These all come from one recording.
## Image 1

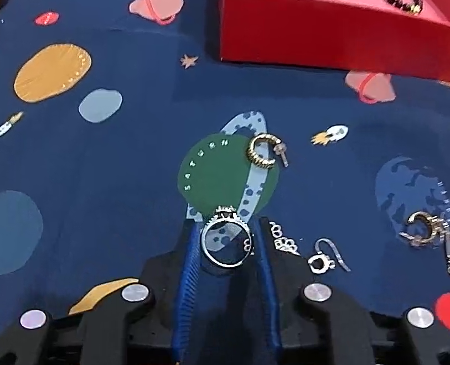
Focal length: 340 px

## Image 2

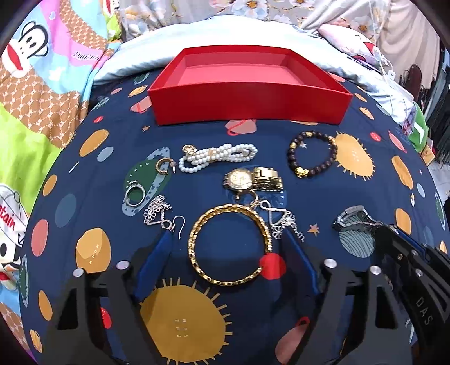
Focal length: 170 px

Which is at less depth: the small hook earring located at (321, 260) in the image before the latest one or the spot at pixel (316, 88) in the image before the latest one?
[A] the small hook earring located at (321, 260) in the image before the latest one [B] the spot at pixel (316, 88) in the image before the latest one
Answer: A
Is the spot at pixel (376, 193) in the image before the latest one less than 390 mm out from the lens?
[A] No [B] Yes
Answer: B
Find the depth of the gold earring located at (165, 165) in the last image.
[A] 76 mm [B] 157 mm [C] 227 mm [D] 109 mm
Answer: B
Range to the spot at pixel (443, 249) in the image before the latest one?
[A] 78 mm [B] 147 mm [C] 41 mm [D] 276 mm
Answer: B
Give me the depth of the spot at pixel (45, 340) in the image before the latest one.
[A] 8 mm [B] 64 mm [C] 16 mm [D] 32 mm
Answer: B
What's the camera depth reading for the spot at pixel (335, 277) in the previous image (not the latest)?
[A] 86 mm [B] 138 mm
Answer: B
